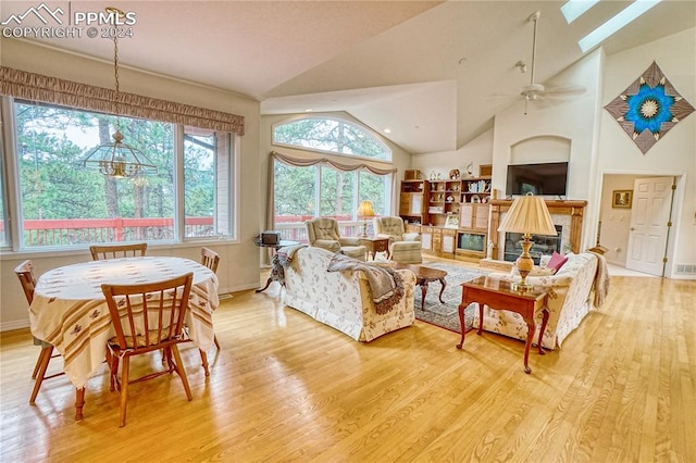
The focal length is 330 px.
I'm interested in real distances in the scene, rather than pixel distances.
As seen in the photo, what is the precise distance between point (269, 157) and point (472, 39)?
12.6ft

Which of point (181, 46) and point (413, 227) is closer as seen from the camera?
point (181, 46)

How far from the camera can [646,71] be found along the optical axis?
599 centimetres

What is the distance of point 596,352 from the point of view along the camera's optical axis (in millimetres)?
3008

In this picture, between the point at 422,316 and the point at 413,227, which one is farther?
the point at 413,227

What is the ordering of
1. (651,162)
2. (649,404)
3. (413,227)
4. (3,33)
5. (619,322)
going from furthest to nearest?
1. (413,227)
2. (651,162)
3. (619,322)
4. (3,33)
5. (649,404)

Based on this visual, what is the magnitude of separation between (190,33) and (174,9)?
37cm

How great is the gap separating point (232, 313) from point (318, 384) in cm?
177

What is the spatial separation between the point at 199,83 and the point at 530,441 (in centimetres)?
470

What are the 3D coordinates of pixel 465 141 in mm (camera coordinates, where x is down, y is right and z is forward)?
(-2186, 2874, 7945)

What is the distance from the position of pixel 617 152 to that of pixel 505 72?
2.89 meters

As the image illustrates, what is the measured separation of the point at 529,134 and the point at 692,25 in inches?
113

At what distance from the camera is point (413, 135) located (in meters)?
7.84

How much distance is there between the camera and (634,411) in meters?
2.16

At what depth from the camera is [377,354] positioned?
284 cm

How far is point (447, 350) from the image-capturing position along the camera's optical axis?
9.70 ft

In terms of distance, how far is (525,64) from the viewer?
544cm

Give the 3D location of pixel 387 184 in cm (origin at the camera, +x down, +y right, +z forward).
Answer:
(-128, 107, 880)

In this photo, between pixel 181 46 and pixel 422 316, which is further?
pixel 422 316

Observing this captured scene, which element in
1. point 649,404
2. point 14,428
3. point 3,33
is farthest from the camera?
point 3,33

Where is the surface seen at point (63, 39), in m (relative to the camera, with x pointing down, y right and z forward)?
(-1.73, -2.57, 2.95)

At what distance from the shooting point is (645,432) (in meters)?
1.97

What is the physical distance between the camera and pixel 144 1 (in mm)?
2287
